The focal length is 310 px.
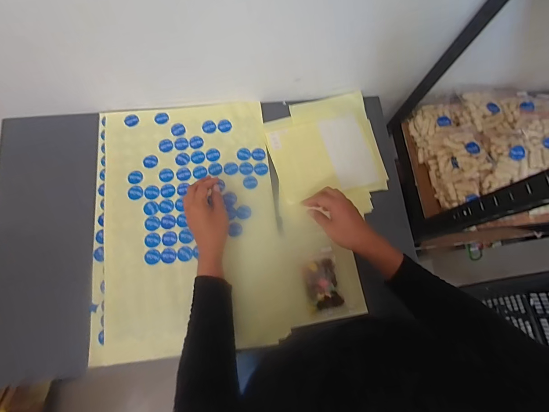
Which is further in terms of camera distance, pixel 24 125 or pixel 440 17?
pixel 24 125

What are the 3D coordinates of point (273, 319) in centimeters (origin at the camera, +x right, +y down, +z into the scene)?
(-0.1, 20.4, 55.8)

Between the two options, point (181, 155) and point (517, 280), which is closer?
point (181, 155)

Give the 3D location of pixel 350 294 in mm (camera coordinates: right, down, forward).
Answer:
(138, 162, 567)

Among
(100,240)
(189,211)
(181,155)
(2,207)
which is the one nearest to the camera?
(189,211)

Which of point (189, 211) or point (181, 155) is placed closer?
point (189, 211)

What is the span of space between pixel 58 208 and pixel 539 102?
1.366m

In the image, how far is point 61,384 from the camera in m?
1.093

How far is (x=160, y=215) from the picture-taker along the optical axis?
0.591 meters

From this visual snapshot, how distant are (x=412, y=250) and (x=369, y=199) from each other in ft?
0.420

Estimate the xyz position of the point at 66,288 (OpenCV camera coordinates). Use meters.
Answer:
(-0.718, 0.285, 1.069)

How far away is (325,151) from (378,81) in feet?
0.669

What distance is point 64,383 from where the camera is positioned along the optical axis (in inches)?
43.61

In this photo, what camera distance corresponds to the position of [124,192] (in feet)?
1.960

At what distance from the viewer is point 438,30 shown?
0.558 meters

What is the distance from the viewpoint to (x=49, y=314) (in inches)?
40.36

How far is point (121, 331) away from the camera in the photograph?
534 millimetres

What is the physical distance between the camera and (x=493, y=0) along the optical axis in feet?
1.430

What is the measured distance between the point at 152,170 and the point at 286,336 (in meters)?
0.405

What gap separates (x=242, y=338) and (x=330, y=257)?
0.212 metres

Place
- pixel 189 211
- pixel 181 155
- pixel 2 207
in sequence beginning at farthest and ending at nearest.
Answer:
pixel 2 207, pixel 181 155, pixel 189 211

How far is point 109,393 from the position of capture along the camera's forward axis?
1.245m

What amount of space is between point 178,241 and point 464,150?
58.3 cm
